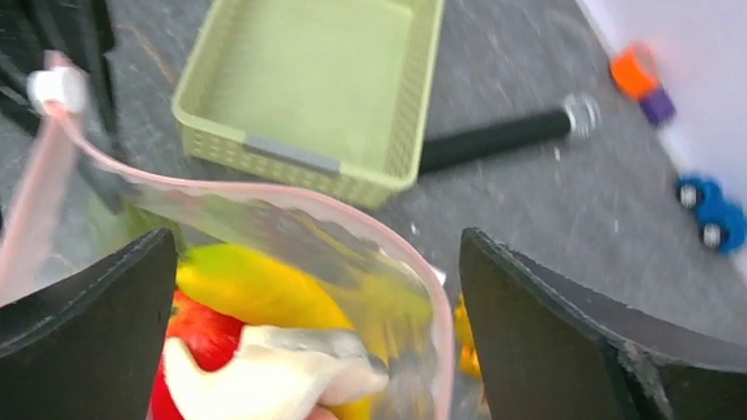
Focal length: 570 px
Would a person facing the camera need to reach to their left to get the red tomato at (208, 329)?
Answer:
no
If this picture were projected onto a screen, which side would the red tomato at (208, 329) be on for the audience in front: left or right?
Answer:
left
